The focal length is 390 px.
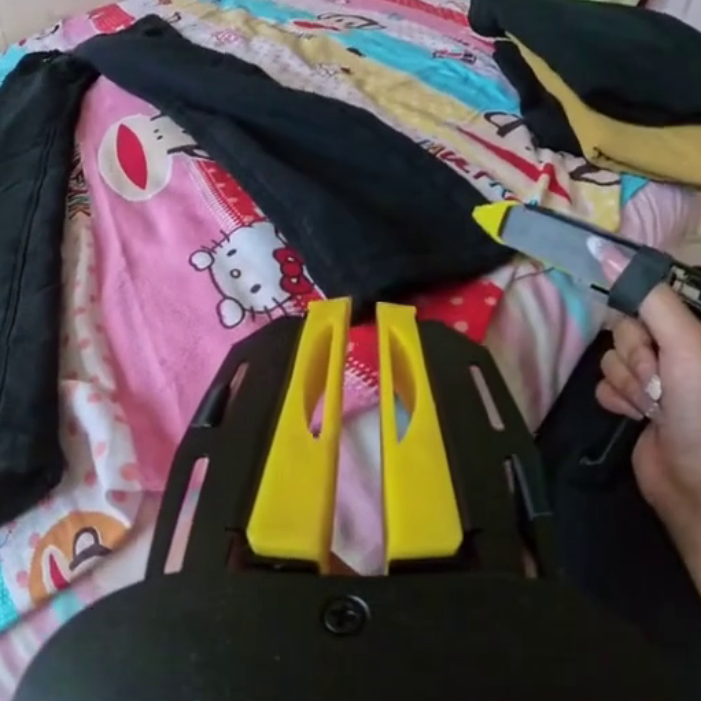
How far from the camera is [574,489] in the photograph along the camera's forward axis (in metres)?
0.28

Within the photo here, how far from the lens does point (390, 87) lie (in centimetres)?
51.6

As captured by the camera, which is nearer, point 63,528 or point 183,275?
point 63,528

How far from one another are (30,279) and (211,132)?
25.4cm

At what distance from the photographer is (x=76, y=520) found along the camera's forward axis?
0.18 metres

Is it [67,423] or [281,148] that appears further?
[281,148]

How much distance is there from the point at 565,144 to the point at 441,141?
0.17m

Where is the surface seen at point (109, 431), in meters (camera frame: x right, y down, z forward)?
(-0.133, 0.046, 0.190)

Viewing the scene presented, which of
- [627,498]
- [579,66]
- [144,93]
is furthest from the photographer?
[144,93]

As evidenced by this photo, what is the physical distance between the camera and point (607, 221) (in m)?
0.34

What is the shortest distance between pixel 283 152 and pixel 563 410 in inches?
14.19

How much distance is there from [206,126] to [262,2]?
0.96 m

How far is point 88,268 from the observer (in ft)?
1.01

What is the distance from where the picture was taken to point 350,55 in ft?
1.95

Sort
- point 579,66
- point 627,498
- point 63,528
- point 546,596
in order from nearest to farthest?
point 546,596 < point 63,528 < point 627,498 < point 579,66

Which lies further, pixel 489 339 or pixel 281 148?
pixel 281 148

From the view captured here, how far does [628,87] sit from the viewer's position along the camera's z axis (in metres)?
0.33

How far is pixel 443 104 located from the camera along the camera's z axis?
489 millimetres

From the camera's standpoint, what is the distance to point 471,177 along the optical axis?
0.35 m

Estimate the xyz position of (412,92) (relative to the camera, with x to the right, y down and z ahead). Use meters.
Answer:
(0.093, -0.393, 0.509)

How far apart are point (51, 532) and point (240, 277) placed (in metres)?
0.22

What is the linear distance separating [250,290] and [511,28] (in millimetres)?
582

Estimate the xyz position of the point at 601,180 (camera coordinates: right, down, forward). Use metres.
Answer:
(0.297, -0.197, 0.371)
